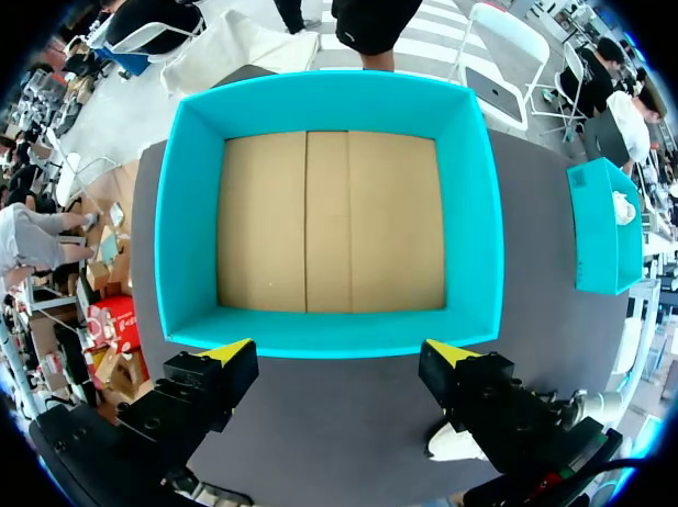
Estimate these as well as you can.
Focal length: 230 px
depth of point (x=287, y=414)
336 mm, roughly.
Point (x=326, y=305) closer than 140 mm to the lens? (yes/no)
No
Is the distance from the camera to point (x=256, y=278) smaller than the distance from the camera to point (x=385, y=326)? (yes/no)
No
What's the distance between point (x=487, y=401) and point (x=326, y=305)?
roughly 290 mm
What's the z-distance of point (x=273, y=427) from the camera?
Roughly 336 mm from the viewpoint.
